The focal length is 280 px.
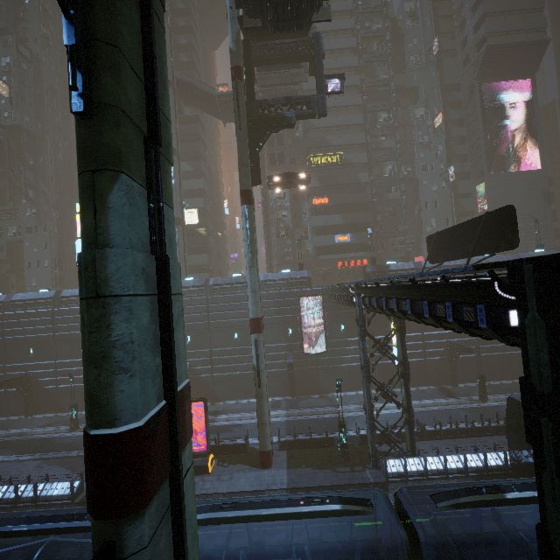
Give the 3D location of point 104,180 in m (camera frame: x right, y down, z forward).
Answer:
(-2.44, -1.38, 3.89)

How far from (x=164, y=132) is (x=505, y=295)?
25.9ft

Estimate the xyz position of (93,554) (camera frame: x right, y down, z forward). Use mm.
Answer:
(-2516, 3695, 3771)

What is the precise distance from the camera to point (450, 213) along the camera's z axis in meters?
44.5

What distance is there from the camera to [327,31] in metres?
43.2

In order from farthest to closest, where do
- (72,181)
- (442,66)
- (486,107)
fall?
(486,107)
(72,181)
(442,66)

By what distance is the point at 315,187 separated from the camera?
4234 centimetres

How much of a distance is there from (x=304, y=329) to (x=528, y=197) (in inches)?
1621

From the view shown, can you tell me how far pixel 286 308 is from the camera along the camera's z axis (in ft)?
105

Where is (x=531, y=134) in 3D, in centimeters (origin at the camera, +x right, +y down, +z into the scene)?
(4018, -2327, 4472)

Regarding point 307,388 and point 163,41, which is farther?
point 307,388

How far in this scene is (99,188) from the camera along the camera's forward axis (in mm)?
3891

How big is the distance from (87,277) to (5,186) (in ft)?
220

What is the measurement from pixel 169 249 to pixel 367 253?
3926cm

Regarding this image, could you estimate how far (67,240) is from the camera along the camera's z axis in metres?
53.4

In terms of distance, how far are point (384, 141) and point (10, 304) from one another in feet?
184

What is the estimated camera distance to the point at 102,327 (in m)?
3.75

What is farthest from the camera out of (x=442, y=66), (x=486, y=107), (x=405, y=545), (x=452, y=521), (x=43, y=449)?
(x=486, y=107)

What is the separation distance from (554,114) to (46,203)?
333 feet

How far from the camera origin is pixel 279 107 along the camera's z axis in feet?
70.5

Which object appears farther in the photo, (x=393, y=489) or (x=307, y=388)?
(x=307, y=388)

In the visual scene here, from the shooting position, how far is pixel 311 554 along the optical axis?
30.3 feet

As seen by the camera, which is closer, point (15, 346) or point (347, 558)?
point (347, 558)
